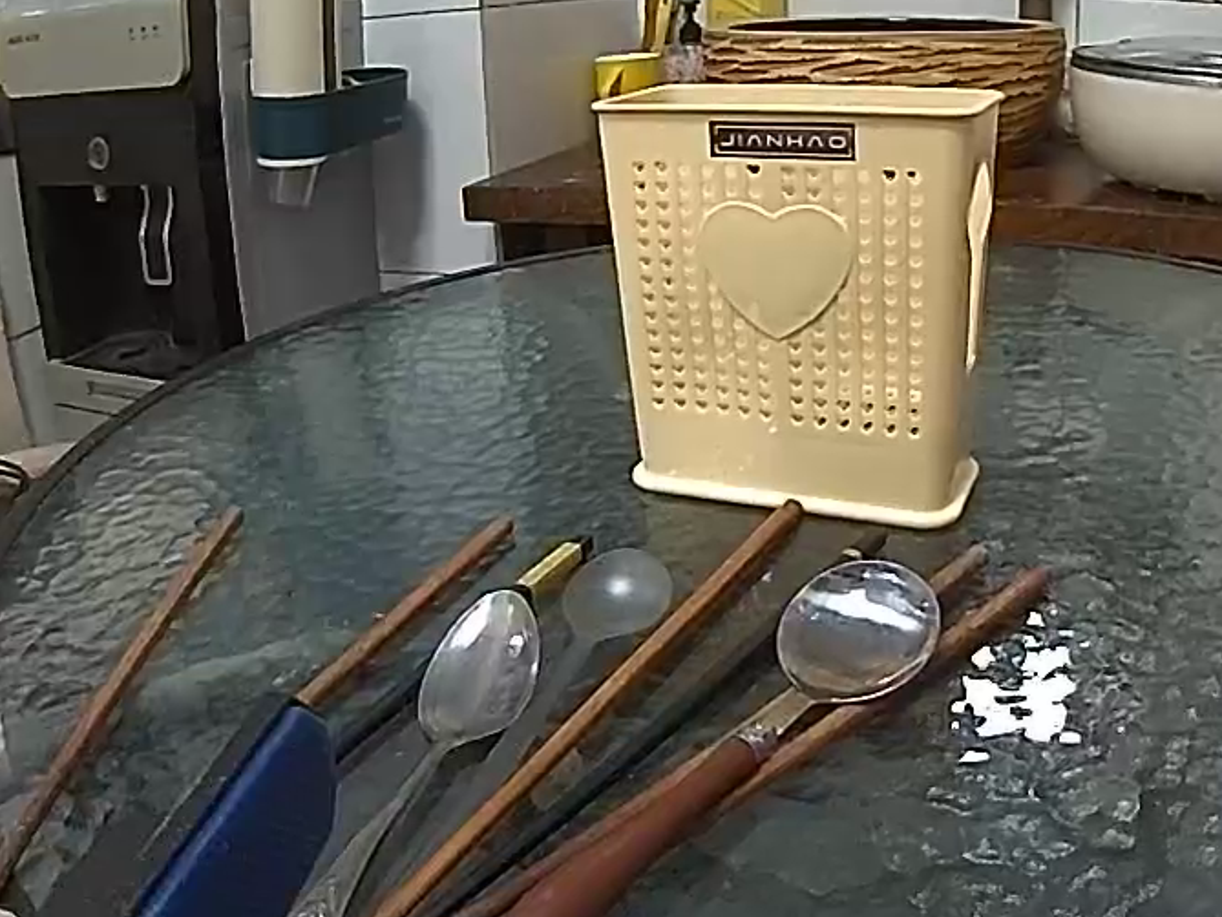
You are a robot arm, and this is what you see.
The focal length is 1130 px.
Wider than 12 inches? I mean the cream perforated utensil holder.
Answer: No
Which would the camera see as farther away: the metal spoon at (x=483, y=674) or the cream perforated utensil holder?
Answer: cream perforated utensil holder
